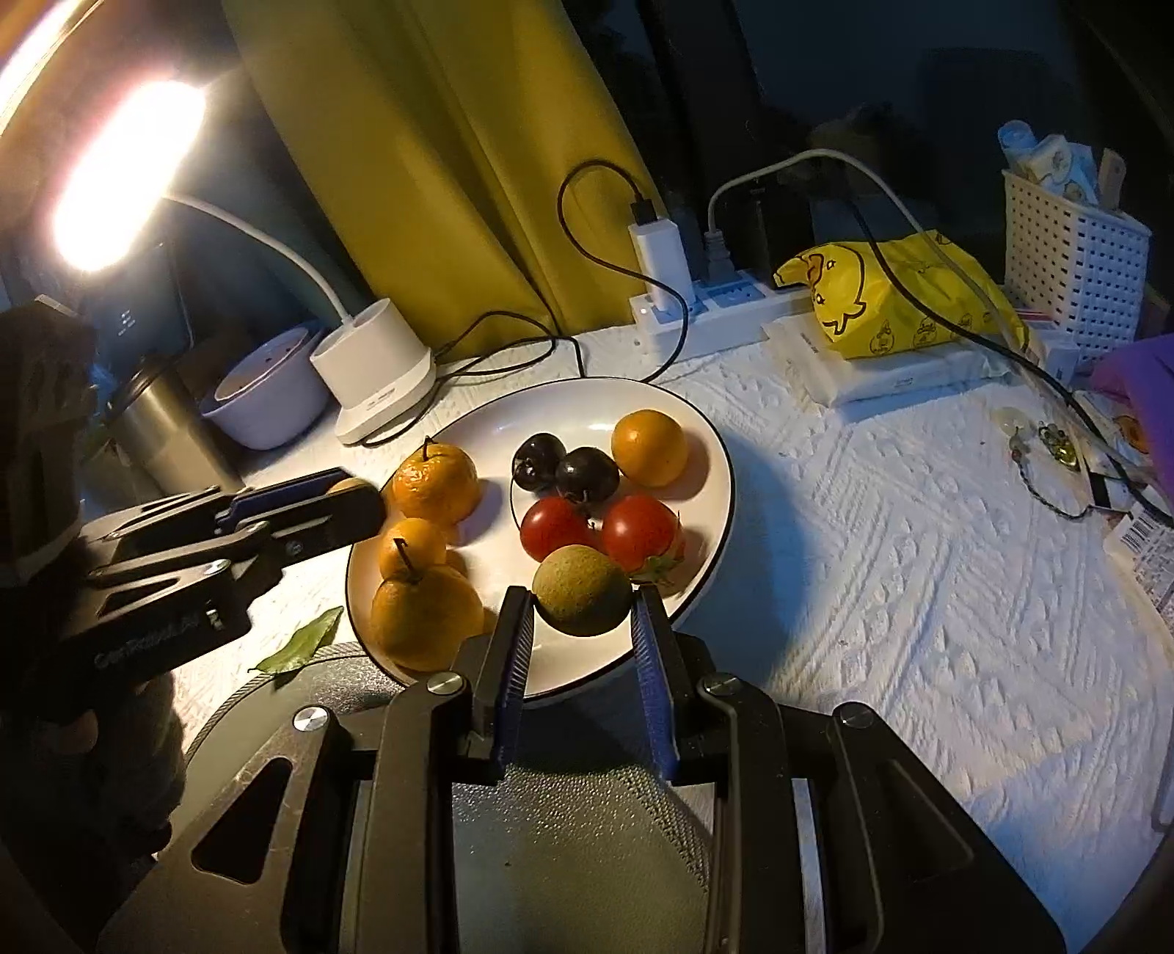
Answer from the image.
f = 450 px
**Question:** Could a parallel gripper set to 1 centimeter close around the small tan-green round fruit at (580, 588)? Reply YES or NO.
**Answer:** NO.

**Question:** Tell me the distance between the camera and the small tan-green round fruit at (580, 588). Use a full sentence.
**Answer:** The small tan-green round fruit at (580, 588) appears at a camera distance of 11.2 centimeters.

**Question:** Out of the small yellow fruit at (650, 445) and the white plate at (580, 412), which one is the farther away? Use a full sentence.
**Answer:** Of the small yellow fruit at (650, 445) and the white plate at (580, 412), the more remote from the camera is the white plate.

